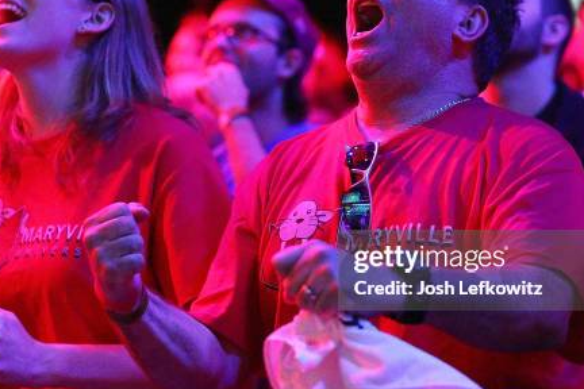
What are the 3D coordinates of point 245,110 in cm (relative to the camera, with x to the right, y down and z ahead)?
(-14, -25, 356)

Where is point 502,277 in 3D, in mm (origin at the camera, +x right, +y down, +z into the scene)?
(299, 118, 1719)

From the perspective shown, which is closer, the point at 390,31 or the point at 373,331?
the point at 373,331

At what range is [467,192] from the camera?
192 cm

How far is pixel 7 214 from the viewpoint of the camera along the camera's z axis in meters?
2.46

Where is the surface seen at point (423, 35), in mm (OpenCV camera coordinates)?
(231, -278, 2102)

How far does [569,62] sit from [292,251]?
368 cm

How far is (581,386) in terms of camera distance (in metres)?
1.89

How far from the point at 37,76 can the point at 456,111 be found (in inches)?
37.9

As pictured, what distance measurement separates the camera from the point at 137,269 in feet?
5.87

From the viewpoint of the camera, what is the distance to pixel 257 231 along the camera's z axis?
2.14m

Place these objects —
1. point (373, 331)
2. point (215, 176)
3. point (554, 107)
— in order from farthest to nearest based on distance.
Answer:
point (554, 107), point (215, 176), point (373, 331)

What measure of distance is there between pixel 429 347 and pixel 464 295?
0.20 meters

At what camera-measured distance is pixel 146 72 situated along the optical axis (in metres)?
2.61

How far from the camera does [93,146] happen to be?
8.03 ft

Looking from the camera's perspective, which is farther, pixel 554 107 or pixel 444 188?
pixel 554 107

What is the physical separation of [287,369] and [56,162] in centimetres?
98

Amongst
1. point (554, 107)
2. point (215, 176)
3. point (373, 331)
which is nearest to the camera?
point (373, 331)

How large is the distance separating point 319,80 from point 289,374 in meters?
3.33

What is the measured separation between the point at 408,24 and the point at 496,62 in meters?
0.22

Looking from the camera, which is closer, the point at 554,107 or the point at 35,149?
the point at 35,149

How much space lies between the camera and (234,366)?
2.08 meters

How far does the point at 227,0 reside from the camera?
3.78 m
